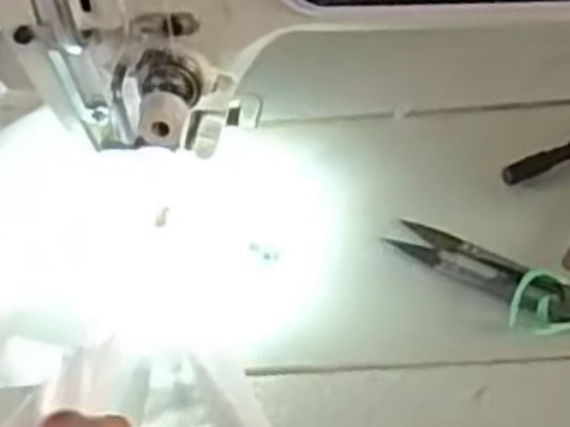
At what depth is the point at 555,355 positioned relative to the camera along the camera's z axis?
0.429m

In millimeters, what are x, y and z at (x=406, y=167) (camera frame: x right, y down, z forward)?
(60, -23, 523)

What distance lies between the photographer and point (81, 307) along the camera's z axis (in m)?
0.456

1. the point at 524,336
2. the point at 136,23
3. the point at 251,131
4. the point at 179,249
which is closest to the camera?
the point at 136,23

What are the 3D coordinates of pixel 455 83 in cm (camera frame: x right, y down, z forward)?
(9.2, -7.0, 57.4)

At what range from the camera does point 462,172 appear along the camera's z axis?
515mm

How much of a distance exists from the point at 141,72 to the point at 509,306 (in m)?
0.179

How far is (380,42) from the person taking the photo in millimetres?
601

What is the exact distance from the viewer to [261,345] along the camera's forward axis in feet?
1.490

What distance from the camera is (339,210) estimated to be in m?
0.510

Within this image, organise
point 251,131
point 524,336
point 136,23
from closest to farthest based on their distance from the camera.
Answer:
point 136,23
point 524,336
point 251,131

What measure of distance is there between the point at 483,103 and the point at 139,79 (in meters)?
0.225

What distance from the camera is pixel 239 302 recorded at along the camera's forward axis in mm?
471

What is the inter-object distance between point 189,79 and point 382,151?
0.533 ft

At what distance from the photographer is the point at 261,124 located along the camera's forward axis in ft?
1.869

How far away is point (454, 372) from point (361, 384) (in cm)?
3.8

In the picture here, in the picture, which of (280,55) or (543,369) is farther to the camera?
(280,55)

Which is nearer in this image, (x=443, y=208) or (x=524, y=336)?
(x=524, y=336)

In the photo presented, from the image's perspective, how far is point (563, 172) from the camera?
506 millimetres

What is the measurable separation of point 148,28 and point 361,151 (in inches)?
6.94

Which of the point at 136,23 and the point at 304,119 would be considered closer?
the point at 136,23

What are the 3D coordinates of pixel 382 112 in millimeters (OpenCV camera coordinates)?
(51, -54, 565)

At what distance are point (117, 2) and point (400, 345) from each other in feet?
0.590
